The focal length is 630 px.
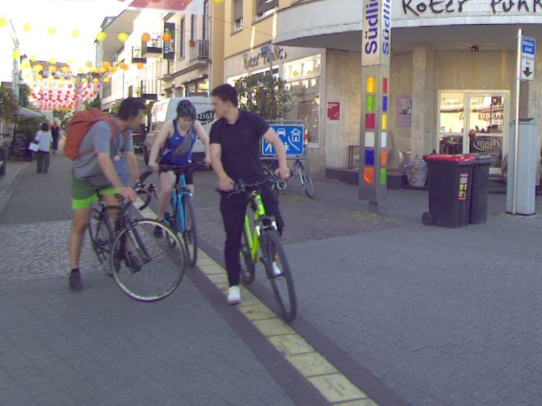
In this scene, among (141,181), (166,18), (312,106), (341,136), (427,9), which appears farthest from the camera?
(166,18)

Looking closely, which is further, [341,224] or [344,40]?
[344,40]

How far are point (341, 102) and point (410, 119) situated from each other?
1949 mm

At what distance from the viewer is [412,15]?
1306cm

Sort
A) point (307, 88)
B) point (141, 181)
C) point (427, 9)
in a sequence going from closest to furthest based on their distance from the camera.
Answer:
point (141, 181) < point (427, 9) < point (307, 88)

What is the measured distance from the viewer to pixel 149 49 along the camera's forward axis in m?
43.3

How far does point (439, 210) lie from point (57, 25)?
22.1 meters

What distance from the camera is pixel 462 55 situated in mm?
16467

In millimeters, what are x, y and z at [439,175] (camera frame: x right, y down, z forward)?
(2574, -405, 9506)

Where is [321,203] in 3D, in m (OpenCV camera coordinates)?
(0.96, 0.00, 11.73)

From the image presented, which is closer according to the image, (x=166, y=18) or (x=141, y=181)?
(x=141, y=181)

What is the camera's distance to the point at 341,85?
17.3 meters

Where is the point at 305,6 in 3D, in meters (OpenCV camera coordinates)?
(0.87, -4.66, 15.18)

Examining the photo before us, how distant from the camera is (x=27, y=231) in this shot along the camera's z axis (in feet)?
27.3

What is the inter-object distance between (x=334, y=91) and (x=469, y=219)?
329 inches

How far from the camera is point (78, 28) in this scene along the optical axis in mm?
27078

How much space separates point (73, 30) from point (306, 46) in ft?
43.2

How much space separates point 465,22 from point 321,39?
14.1 feet

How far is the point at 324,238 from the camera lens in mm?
8168

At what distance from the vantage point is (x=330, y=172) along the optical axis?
17.3 m

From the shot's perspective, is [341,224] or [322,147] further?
[322,147]

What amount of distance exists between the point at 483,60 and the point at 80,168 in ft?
44.1

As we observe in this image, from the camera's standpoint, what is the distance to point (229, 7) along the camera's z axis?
2630cm
